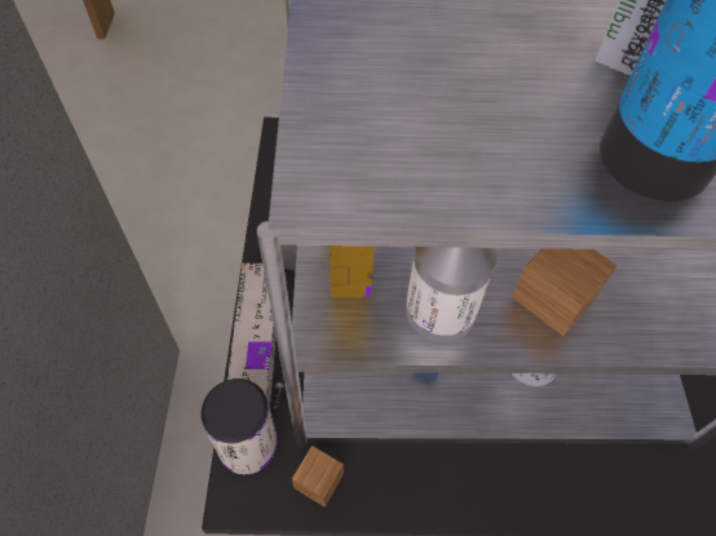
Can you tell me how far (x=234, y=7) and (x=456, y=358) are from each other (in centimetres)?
240.3

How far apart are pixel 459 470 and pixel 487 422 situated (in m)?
0.062

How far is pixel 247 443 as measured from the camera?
666mm

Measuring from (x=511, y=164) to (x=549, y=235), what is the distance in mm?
59

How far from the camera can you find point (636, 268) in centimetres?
64.4

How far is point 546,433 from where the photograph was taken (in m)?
0.769

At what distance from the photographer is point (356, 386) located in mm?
794

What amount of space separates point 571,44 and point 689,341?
0.964 feet

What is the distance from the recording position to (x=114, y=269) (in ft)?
4.311

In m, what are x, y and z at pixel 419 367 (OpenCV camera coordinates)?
(0.054, 0.087, 0.591)

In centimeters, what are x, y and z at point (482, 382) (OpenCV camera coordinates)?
(14.9, 13.7, 79.9)

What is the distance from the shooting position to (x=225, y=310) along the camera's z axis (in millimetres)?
1912

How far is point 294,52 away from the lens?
0.494 m

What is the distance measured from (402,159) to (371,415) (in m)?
0.414

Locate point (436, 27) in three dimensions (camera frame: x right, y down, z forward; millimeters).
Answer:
(62, -191, 513)

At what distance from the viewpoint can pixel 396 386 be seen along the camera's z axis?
79.5cm

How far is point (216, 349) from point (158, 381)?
0.224 m

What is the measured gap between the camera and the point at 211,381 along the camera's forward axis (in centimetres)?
180.1
